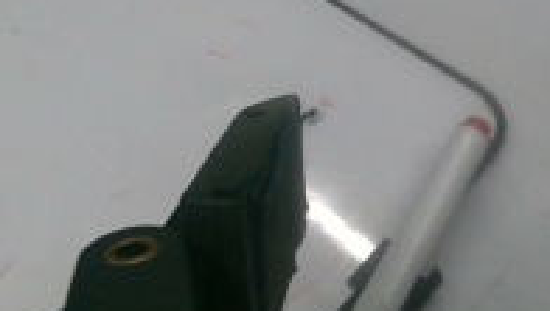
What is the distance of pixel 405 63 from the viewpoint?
20.5 centimetres

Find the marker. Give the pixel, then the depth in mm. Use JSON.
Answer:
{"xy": [416, 253], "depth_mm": 152}

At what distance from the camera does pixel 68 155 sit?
0.188m

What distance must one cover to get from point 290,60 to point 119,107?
0.056 m

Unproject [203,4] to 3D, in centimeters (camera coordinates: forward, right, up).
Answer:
(22.5, -2.5, 5.5)

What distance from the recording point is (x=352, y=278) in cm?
15.7

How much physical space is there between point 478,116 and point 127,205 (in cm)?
10.8

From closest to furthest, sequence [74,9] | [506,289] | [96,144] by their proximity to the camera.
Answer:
[506,289] → [96,144] → [74,9]

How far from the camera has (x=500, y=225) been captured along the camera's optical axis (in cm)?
16.9

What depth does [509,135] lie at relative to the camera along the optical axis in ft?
0.617

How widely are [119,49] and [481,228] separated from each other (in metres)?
0.131

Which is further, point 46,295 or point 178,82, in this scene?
point 178,82

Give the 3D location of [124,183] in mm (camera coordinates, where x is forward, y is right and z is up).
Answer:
(181, -40, -7)

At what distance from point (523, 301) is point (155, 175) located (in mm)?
107

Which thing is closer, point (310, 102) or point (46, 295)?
point (46, 295)

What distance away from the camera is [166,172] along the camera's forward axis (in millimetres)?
182

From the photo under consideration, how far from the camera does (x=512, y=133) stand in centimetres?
18.9

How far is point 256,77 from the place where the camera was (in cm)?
20.3
